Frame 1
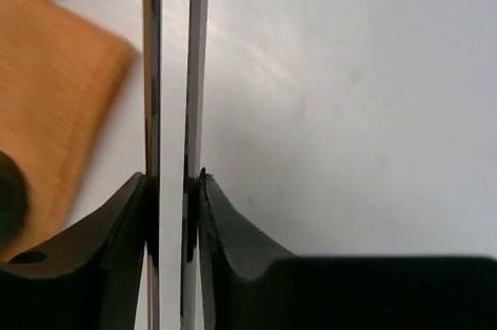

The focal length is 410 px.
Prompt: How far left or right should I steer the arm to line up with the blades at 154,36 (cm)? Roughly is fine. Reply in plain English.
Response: Relative to the jaws, the side-to-side position of the blades at 154,36 is 2cm left.

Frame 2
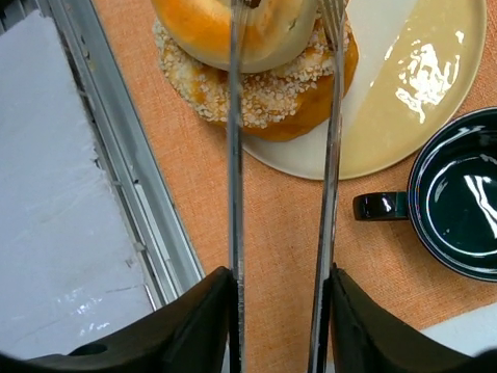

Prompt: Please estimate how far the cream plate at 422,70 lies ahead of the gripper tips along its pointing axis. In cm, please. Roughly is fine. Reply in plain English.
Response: The axial distance from the jaws to the cream plate at 422,70 is 19cm.

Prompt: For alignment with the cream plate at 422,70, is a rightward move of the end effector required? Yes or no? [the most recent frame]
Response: yes

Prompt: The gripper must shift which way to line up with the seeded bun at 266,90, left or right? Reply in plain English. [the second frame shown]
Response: Relative to the gripper, the seeded bun at 266,90 is on the left.

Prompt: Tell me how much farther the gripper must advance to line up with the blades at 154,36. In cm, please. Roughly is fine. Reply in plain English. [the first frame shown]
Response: The forward distance from the fingertips along the tool axis to the blades at 154,36 is 15cm.

